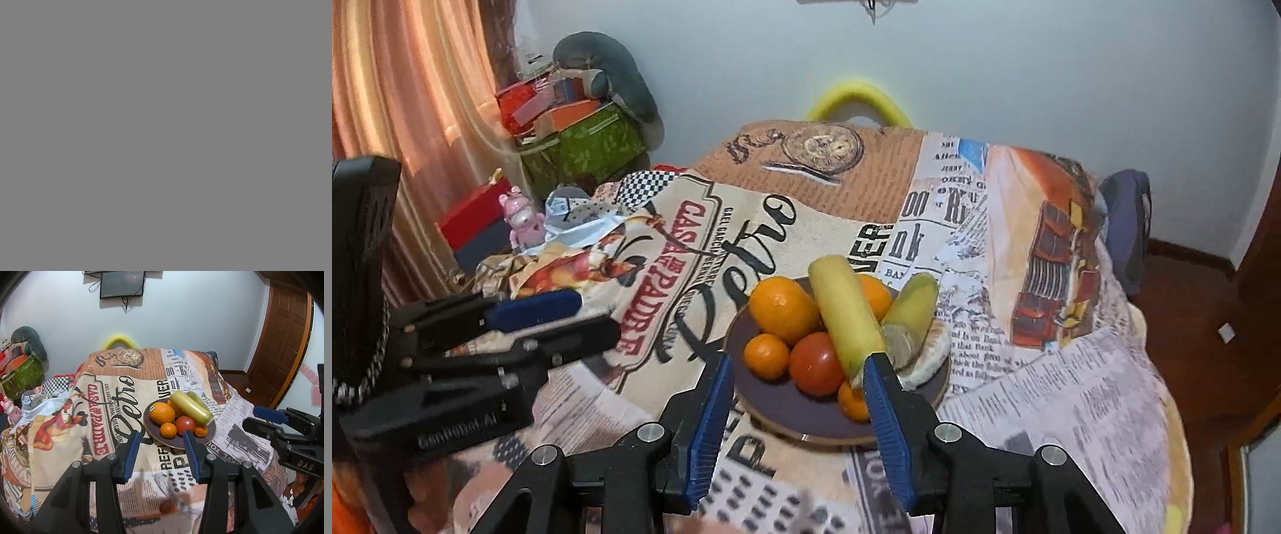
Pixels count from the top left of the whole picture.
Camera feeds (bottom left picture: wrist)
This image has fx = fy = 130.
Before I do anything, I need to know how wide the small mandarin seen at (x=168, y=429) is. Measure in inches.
About 1.4 inches, judging by the image.
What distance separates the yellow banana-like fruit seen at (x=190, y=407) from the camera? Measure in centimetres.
It's roughly 27.5 centimetres from the lens.
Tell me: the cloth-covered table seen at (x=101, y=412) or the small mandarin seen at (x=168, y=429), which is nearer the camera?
Closer: the small mandarin
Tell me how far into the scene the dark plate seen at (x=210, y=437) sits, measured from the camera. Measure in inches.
About 10.9 inches from the camera.
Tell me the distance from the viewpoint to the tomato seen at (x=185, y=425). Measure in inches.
Looks like 10.7 inches.
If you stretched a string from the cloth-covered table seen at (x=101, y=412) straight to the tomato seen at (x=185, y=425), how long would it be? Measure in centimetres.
23.3 centimetres or so.
